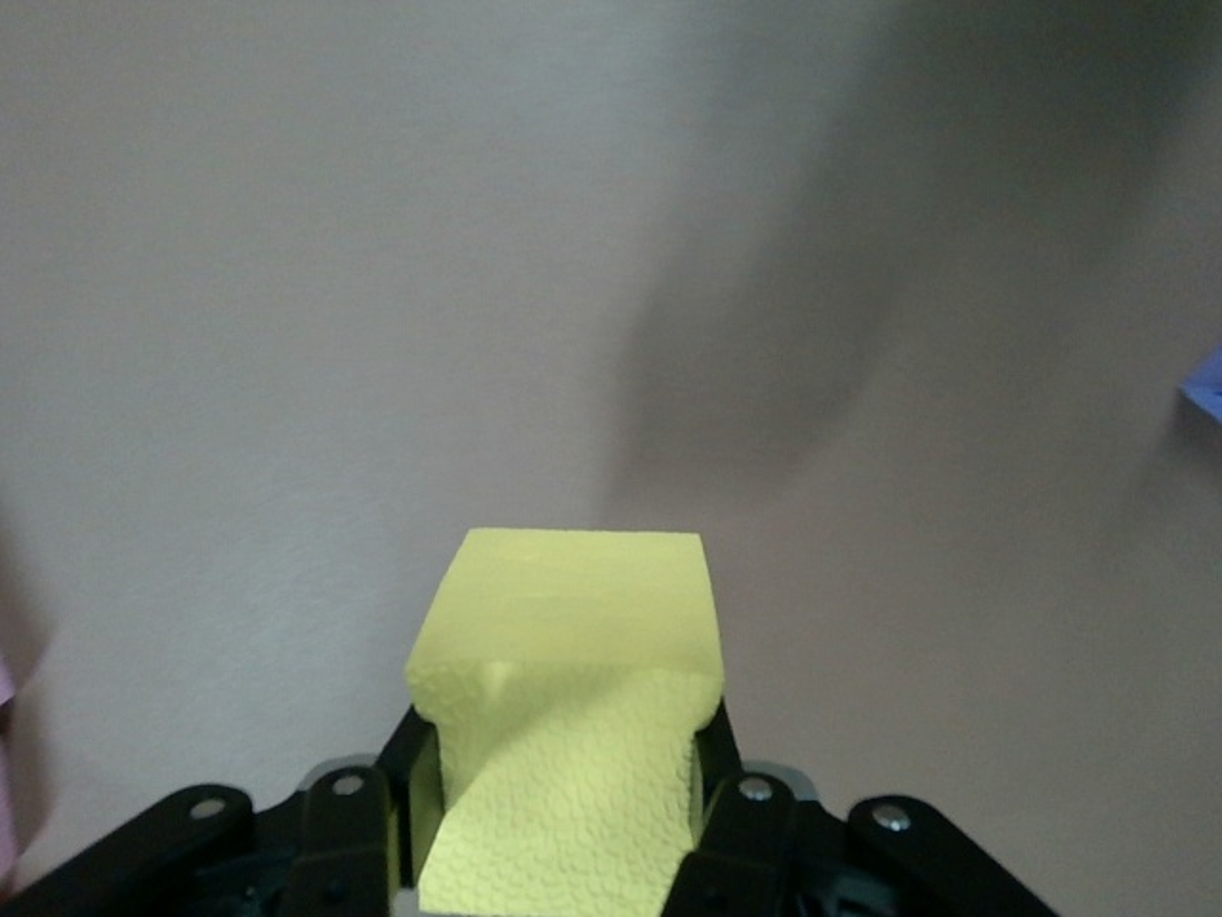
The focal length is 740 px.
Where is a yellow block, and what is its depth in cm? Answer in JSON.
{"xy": [566, 677], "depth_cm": 13.6}
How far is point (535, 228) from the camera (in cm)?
27.0
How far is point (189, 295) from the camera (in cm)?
27.0
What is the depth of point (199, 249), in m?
0.266
